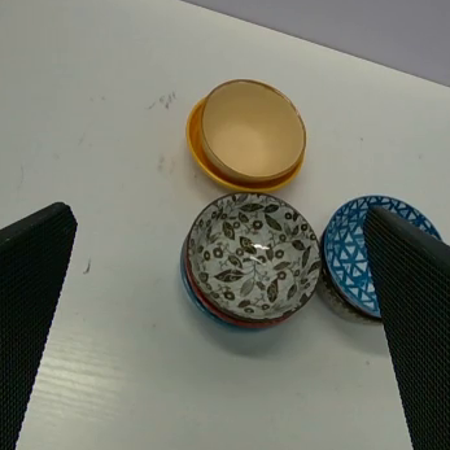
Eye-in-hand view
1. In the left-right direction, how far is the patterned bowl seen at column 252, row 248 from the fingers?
Close to 19 millimeters to the right.
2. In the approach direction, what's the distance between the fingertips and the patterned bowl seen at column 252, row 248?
156 millimeters.
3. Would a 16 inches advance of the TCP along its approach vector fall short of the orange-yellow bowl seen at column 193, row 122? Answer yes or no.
No
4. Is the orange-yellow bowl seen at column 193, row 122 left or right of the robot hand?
I'm going with left.
